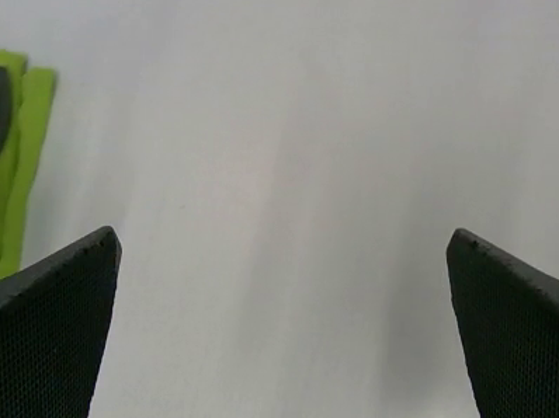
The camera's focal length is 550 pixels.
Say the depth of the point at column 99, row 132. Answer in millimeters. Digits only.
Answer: 487
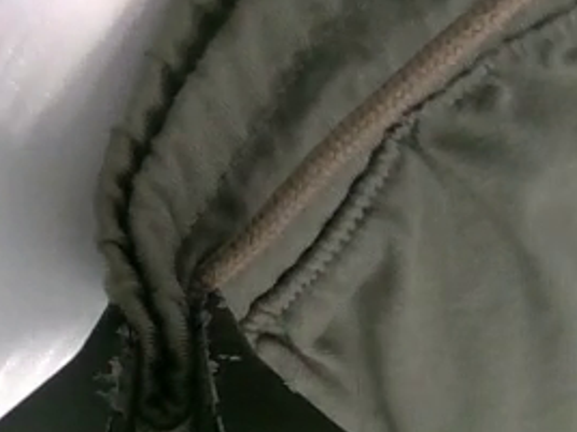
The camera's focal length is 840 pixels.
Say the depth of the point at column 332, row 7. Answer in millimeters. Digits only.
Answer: 153
